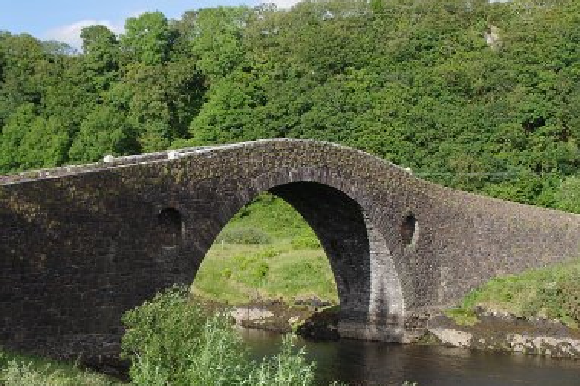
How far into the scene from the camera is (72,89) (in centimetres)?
5887

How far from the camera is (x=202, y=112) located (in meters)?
54.8

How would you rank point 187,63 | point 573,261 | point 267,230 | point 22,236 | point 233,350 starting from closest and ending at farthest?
point 233,350, point 22,236, point 573,261, point 267,230, point 187,63

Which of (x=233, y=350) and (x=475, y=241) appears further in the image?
(x=475, y=241)

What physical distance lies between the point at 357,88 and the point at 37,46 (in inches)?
988

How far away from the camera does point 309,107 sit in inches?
2172

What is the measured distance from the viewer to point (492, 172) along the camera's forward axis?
50419mm

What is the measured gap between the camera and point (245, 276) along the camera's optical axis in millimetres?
38067

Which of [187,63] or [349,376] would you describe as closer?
[349,376]

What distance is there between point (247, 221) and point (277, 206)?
2.09 meters

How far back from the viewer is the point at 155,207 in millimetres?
21801

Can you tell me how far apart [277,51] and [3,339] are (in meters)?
44.0

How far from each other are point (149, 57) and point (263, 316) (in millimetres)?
30345

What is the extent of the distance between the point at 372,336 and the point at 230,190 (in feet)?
37.5

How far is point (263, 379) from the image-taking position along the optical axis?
24.2ft

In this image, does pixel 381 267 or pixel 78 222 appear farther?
pixel 381 267

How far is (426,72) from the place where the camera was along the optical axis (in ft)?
182

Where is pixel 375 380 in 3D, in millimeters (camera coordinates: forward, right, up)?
(24630, 2469, -5414)

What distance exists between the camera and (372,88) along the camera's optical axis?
55.8m

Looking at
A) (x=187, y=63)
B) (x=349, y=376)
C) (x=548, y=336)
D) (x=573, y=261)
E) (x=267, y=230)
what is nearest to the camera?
(x=349, y=376)

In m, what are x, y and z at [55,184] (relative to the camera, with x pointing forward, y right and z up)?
(19.12, -5.30, 0.20)

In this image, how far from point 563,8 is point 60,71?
113ft

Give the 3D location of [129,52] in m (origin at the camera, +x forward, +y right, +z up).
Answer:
(61.57, -11.52, 9.97)
